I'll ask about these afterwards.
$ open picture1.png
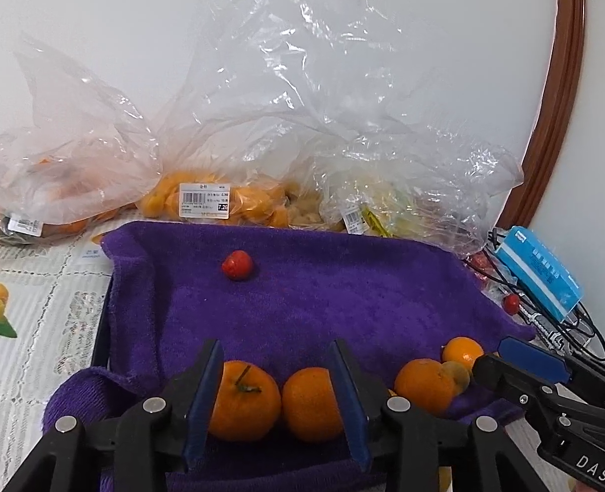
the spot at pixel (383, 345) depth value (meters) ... 0.226
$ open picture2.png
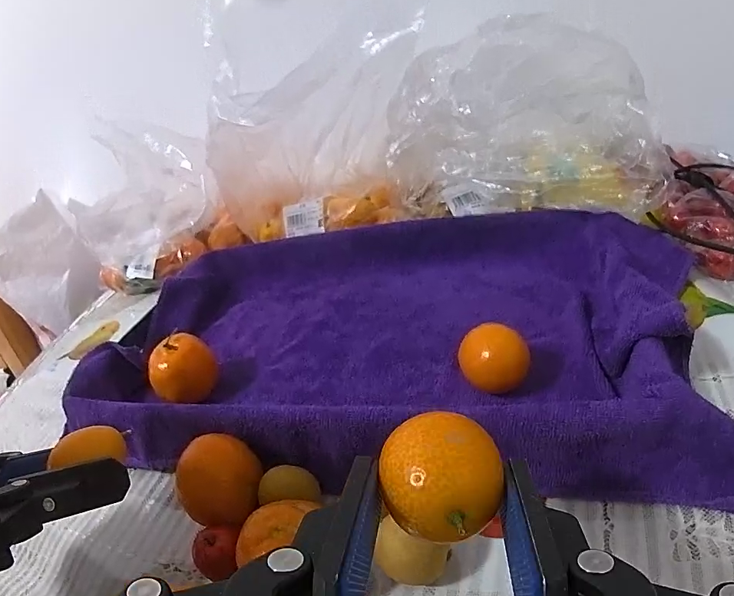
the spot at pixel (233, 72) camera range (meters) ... 0.285
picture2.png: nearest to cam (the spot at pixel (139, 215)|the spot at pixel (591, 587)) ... spot at pixel (591, 587)
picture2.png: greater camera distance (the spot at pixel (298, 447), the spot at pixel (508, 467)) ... spot at pixel (298, 447)
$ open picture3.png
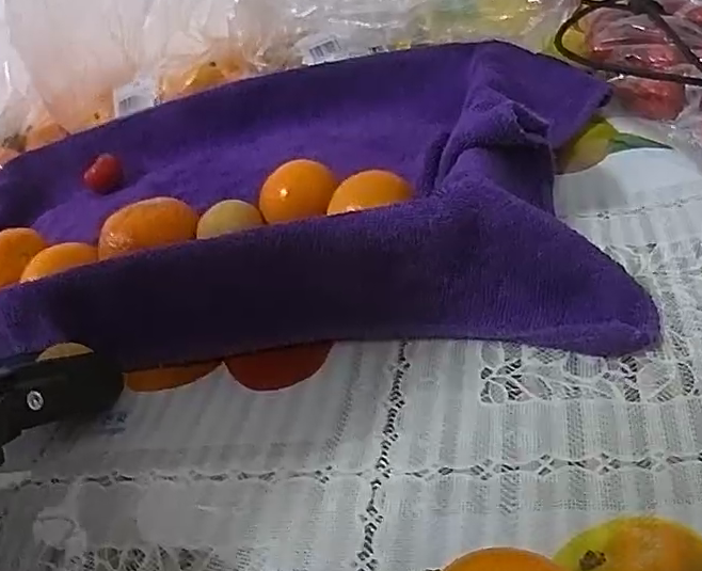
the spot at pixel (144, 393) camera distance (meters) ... 0.215
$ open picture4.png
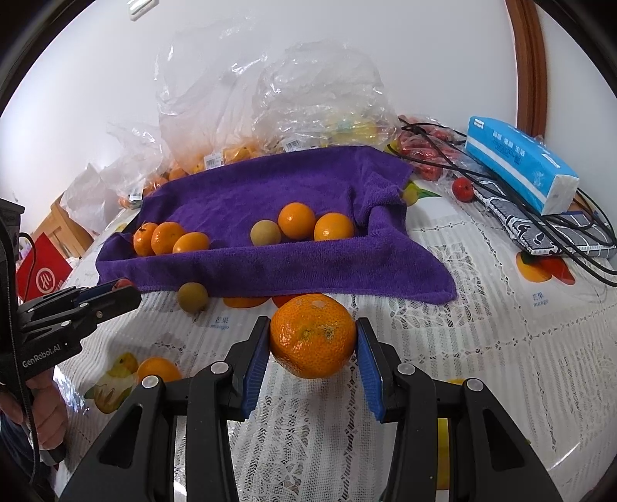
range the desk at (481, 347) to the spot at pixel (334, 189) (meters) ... 0.220
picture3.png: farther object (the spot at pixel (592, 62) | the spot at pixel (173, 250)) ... spot at pixel (592, 62)
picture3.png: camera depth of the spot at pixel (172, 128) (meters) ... 0.400
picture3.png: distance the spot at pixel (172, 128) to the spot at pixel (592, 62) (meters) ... 0.247
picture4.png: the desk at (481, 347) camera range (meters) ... 0.113
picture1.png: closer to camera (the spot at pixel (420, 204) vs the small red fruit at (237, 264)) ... small red fruit at (237, 264)
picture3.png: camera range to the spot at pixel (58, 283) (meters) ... 0.222
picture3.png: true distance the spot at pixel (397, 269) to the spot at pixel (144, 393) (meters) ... 0.096
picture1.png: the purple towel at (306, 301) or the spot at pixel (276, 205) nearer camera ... purple towel at (306, 301)
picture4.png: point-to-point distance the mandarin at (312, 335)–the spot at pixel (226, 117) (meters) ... 0.363
